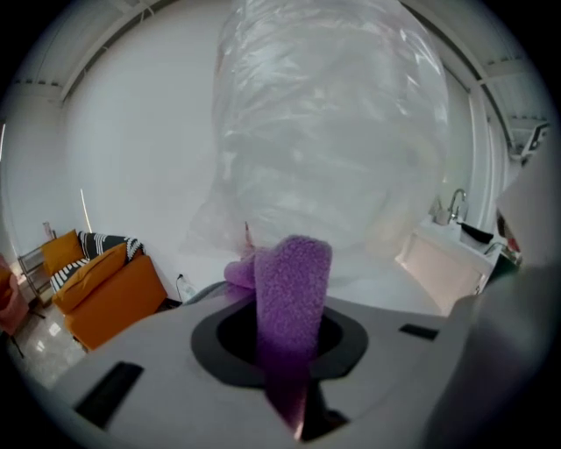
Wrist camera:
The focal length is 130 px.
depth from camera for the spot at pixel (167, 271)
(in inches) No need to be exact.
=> 28
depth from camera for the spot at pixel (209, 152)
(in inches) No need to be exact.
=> 20
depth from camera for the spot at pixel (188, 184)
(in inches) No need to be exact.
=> 21
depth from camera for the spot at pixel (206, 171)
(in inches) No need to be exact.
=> 21
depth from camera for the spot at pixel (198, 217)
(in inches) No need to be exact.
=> 24
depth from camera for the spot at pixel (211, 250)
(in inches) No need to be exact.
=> 25
